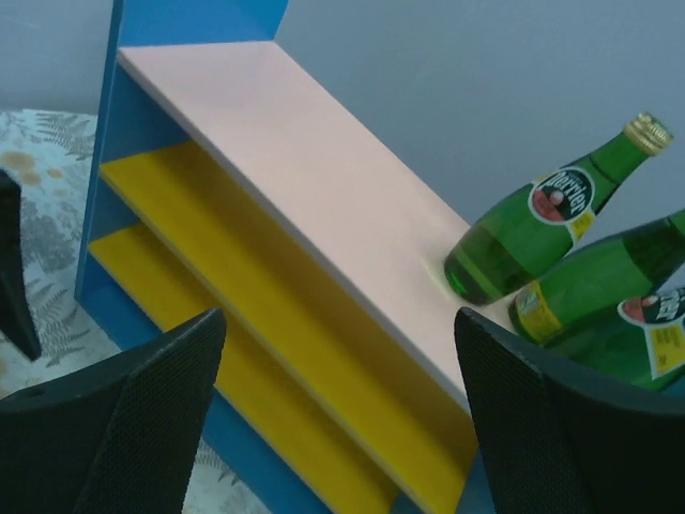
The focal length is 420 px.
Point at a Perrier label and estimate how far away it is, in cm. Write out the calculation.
Location: (531, 229)
Opposite edges: (534, 181), (583, 234)
Size in the image = √((583 − 534)² + (234 − 181)²) = 72 px
Physical size ≈ 5.2 cm
Depth = focal length × physical size / size in the image = 420 × 5.2 / 72 = 30.3 cm
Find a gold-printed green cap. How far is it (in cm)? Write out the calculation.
Location: (645, 131)
Opposite edges: (635, 120), (663, 148)
Size in the image = √((663 − 635)² + (148 − 120)²) = 40 px
Physical size ≈ 2.5 cm
Depth = focal length × physical size / size in the image = 420 × 2.5 / 40 = 26.2 cm
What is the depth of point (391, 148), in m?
0.80
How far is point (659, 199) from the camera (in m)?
0.54
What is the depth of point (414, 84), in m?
0.73
